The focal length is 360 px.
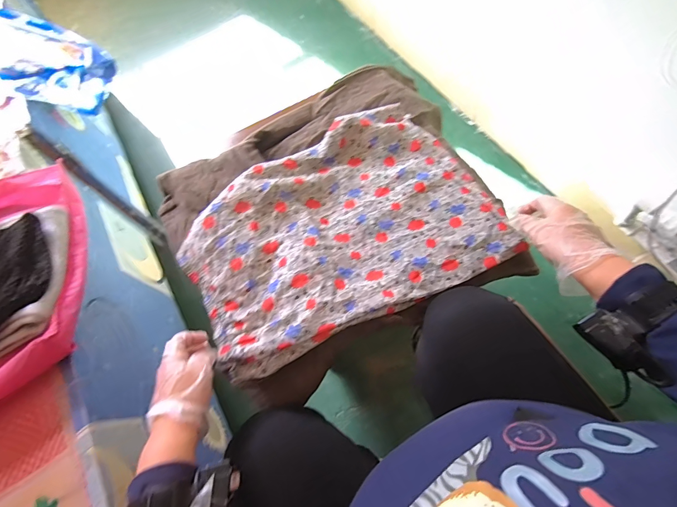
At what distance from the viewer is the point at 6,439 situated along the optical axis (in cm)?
45.9

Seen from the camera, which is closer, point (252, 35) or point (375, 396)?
point (375, 396)

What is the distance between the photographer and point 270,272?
1.795ft

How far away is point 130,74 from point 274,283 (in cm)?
152.4

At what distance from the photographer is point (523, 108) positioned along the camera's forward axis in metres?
0.996

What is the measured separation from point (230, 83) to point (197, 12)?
2.005 feet

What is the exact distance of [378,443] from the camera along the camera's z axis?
0.851 meters

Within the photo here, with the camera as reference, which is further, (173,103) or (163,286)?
(173,103)

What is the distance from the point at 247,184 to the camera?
0.586 m

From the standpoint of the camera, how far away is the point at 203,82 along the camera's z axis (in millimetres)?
1485

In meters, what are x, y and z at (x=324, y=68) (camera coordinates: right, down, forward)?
(-0.054, -0.730, 1.413)

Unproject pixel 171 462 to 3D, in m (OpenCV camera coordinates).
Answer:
(-0.168, 0.210, 0.361)

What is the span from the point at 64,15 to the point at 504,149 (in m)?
2.272

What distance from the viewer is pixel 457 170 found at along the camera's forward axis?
0.622m

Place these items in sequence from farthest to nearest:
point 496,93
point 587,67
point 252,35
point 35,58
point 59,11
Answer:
1. point 59,11
2. point 252,35
3. point 496,93
4. point 35,58
5. point 587,67

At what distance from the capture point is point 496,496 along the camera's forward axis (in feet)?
0.773

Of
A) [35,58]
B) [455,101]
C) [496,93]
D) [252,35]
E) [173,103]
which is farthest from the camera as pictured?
[252,35]

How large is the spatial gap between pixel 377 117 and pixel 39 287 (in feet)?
1.955

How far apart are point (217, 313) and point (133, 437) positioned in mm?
200

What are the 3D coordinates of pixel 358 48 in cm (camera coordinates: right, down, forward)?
(7.6, -79.0, 138.3)

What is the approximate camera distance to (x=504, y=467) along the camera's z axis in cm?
25.1

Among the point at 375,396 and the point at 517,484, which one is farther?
the point at 375,396

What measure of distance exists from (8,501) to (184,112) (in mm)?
1295
